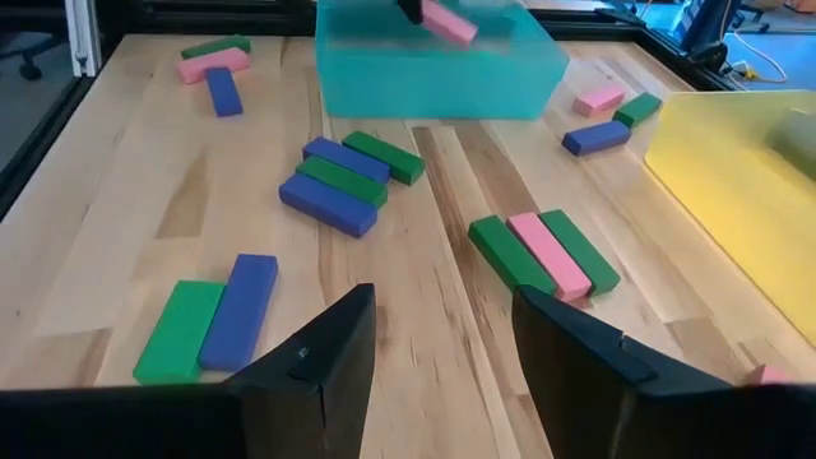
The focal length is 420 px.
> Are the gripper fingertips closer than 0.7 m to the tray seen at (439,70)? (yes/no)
yes
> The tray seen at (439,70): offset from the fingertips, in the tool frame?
right: 0.011 m, up: 0.059 m and forward: 0.326 m
